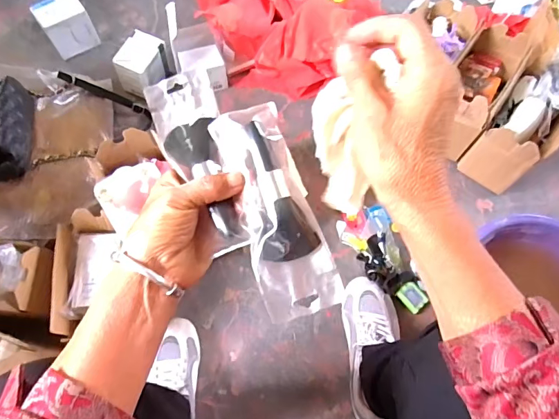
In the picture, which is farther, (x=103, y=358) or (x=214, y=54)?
(x=214, y=54)

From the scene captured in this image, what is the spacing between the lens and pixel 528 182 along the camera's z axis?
2.995 ft

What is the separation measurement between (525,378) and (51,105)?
3.019ft

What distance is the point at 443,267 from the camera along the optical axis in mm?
253

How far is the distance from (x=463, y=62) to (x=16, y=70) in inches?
36.49

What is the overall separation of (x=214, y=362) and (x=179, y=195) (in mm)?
517

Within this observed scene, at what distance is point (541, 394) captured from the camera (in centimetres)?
23.2

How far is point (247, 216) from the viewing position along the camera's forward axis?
1.017 ft

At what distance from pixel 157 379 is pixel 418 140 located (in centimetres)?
59.9

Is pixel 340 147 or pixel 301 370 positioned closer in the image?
pixel 340 147

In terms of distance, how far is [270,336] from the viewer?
742 millimetres

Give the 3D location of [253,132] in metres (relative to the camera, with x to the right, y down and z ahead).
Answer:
(-0.019, -0.058, 0.305)

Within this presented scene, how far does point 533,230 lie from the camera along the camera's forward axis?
0.740 meters

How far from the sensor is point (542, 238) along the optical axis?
2.527ft

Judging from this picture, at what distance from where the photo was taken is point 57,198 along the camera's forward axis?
0.741m

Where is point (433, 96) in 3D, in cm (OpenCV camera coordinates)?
(8.6, -6.3, 22.8)

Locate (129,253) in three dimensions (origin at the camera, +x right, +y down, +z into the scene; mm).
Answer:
(-107, 31, 289)

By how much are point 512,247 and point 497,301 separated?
0.642 meters

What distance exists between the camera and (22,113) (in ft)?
2.487

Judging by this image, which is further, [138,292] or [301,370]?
[301,370]

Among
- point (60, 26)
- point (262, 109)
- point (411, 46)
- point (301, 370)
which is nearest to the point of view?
point (411, 46)

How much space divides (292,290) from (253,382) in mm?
488

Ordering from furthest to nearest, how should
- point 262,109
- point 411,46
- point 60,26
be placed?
point 60,26, point 262,109, point 411,46
